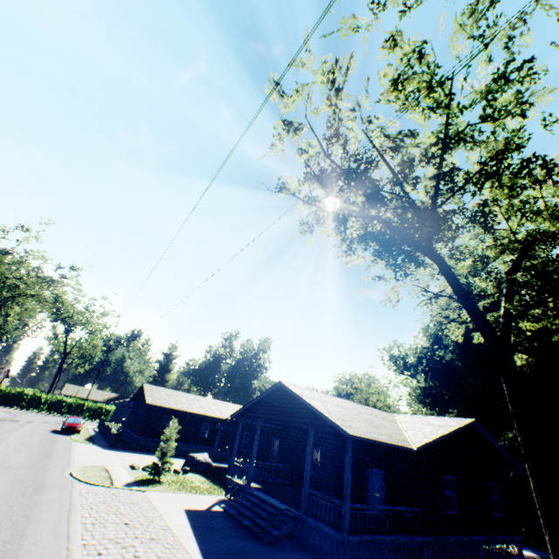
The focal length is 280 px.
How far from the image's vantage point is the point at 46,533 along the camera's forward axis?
8914 millimetres

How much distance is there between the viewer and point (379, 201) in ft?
34.2

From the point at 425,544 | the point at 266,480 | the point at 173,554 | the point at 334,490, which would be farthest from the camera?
the point at 266,480

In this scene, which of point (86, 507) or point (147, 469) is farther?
point (147, 469)

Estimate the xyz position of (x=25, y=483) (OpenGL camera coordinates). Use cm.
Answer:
(-1179, -947, -1298)

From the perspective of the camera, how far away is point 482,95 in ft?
21.3

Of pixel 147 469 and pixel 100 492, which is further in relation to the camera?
pixel 147 469

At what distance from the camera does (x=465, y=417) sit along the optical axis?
29406 mm

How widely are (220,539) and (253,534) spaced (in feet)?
6.08

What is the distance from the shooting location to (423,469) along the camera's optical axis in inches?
548

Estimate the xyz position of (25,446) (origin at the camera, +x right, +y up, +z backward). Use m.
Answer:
(-18.65, -12.30, -20.55)

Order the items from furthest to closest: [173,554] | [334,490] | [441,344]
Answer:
[441,344] → [334,490] → [173,554]

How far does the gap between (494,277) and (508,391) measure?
790cm

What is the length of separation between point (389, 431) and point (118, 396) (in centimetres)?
7822

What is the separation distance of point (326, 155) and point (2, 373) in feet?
259

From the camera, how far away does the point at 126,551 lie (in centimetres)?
865

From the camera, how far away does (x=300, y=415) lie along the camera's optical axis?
14.9m

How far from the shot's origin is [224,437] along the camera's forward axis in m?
36.4

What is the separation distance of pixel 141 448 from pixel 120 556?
2433cm

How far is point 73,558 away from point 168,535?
11.6ft

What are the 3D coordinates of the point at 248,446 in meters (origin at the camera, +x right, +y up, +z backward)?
(-2.89, -15.62, -26.09)

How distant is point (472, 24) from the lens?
7.05 m

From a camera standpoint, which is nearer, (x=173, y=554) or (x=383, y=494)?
(x=173, y=554)
